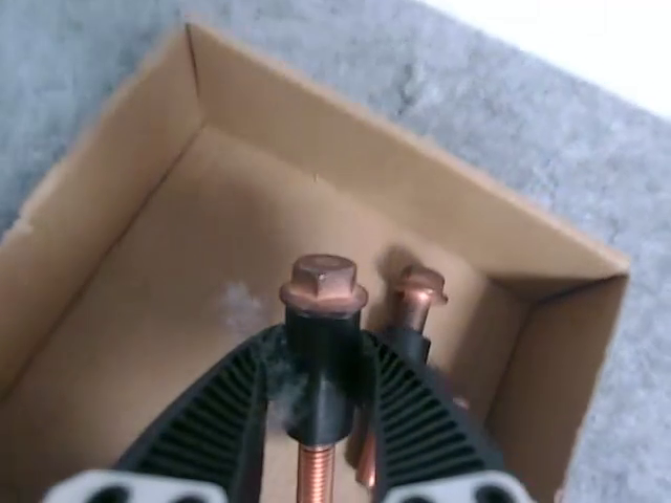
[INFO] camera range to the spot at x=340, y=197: 0.195 metres
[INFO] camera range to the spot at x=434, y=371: 0.182 metres
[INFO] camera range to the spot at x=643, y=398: 0.195 metres
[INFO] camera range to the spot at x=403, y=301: 0.179 metres
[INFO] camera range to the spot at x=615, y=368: 0.197 metres
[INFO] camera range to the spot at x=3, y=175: 0.178 metres
